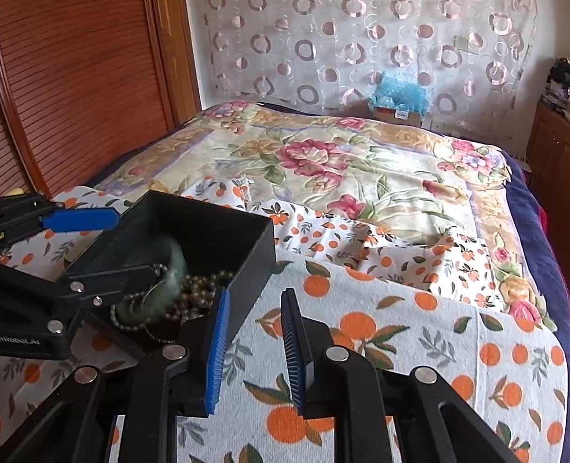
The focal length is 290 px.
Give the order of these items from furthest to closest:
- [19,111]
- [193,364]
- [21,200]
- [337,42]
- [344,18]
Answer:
[337,42], [344,18], [19,111], [21,200], [193,364]

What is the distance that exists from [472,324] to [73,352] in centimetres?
33.0

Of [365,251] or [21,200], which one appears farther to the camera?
[365,251]

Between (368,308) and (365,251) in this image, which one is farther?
(365,251)

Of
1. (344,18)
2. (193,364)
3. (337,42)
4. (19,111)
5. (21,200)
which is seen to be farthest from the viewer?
(337,42)

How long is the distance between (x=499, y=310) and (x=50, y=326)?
69.6 cm

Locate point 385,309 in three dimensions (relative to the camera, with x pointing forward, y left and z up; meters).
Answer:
(0.214, -0.079, -0.061)

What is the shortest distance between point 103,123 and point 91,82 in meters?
0.171

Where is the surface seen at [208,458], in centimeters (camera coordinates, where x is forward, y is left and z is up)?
(13.5, 4.3, -14.1)

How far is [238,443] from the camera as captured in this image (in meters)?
0.144

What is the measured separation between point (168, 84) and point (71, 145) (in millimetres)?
556

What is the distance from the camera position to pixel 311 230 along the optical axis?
0.680 meters

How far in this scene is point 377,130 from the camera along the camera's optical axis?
112.0 centimetres

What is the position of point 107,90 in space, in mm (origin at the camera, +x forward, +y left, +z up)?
(843, 645, 526)

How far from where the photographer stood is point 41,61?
542 millimetres

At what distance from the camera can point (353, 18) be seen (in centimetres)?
140.7

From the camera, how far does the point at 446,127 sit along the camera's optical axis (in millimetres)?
1591

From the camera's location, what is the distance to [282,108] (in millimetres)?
1363

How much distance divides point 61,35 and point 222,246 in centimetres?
98.0

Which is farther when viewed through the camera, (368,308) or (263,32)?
(263,32)

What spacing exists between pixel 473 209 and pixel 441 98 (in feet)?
3.820

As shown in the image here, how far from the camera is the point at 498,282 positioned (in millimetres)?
545

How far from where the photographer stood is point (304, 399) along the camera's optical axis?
7.1cm
